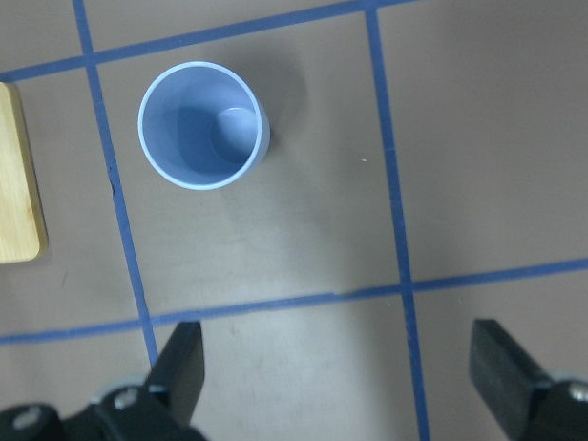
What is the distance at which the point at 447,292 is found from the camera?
0.384 meters

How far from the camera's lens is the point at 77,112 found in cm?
39.2

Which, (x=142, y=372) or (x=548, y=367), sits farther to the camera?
(x=142, y=372)

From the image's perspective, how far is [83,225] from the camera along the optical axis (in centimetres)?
40.7

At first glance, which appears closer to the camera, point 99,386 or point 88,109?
point 88,109

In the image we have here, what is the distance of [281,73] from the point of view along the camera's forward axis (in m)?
0.371

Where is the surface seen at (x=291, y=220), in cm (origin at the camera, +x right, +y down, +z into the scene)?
(-0.2, 0.0, 38.8)

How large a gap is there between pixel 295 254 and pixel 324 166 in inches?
3.17

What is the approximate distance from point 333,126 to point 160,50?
0.521 feet

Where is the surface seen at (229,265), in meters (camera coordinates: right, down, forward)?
(-0.057, 0.040, 0.400)

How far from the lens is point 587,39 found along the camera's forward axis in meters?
0.343

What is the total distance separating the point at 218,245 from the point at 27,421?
306 millimetres

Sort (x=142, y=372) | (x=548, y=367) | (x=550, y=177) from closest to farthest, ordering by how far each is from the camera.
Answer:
(x=550, y=177), (x=548, y=367), (x=142, y=372)

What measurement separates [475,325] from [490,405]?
0.023 m

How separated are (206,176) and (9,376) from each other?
30.4 centimetres

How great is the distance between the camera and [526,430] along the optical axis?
0.270 feet

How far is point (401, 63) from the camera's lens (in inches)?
14.16

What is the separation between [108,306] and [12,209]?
0.393ft

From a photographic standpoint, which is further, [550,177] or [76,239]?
[76,239]

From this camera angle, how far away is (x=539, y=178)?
362 mm

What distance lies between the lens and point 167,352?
12.3 centimetres

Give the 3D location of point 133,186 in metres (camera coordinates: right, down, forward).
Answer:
(-0.142, -0.030, 0.397)

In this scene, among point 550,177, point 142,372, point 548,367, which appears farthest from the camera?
point 142,372
